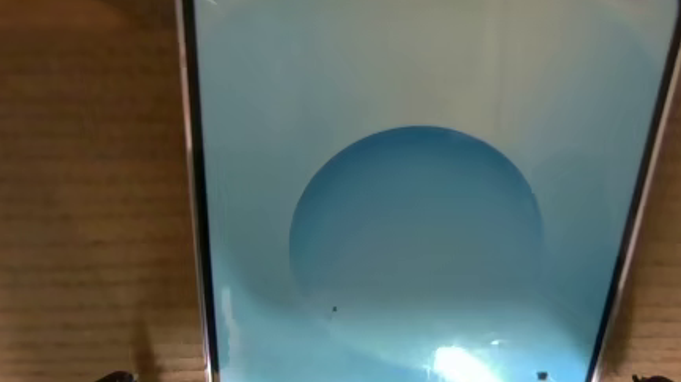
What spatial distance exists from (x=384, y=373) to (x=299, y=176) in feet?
0.13

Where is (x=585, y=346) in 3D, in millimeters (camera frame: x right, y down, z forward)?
(44, 28, 86)

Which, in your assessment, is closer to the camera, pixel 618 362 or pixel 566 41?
pixel 566 41

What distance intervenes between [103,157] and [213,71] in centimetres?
2.7

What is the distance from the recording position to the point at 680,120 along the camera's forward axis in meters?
0.08

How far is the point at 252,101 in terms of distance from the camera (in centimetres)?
7.5

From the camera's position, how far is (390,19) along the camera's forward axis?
0.233 feet

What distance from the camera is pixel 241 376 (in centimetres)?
9.0

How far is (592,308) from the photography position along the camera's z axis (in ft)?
0.27

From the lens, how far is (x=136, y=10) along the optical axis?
3.15 inches

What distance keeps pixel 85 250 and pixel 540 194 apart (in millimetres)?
77

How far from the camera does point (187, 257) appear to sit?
0.09 m

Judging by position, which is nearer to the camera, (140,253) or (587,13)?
(587,13)

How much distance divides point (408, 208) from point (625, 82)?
0.04 metres

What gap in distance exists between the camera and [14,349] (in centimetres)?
9.9

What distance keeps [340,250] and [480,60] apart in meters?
0.04

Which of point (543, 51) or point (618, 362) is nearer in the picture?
point (543, 51)

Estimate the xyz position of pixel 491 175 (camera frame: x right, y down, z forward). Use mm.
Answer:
(23, -2, 77)

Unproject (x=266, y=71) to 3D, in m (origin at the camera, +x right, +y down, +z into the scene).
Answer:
(-0.010, -0.017, 0.074)

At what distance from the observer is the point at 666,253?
8.9 cm

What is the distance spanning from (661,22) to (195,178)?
0.07 m
